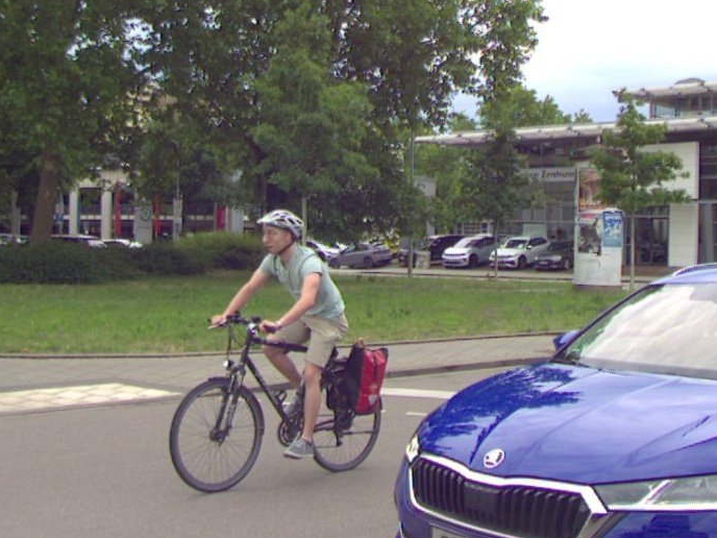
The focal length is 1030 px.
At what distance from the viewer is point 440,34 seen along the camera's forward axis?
3259cm

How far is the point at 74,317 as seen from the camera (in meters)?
18.0

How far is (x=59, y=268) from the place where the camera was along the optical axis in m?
29.6

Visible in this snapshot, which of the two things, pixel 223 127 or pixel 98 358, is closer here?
pixel 98 358

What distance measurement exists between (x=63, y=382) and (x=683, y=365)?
781cm

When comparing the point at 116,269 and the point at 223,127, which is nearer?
the point at 116,269

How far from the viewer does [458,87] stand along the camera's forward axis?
33441mm

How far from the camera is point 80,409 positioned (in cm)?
976

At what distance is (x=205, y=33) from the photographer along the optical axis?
34995mm

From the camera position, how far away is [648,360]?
482 centimetres

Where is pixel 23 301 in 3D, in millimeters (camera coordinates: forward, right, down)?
(22198, -7339, 702)

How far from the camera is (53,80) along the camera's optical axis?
2540 centimetres

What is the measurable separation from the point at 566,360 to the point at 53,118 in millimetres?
28274

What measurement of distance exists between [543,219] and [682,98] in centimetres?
1287

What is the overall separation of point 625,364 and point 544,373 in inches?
14.4

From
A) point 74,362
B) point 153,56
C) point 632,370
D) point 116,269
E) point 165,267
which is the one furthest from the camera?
point 165,267

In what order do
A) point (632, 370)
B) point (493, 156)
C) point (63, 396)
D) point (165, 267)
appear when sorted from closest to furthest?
point (632, 370) → point (63, 396) → point (165, 267) → point (493, 156)

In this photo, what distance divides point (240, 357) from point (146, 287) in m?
21.1

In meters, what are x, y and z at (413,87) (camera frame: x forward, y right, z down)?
(33.55, 1.72, -5.66)

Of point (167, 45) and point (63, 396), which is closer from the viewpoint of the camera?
point (63, 396)

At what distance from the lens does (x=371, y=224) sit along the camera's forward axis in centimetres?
3756

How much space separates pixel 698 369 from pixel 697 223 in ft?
166

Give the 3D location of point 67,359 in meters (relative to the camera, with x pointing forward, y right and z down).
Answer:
(12.30, -3.53, 1.04)
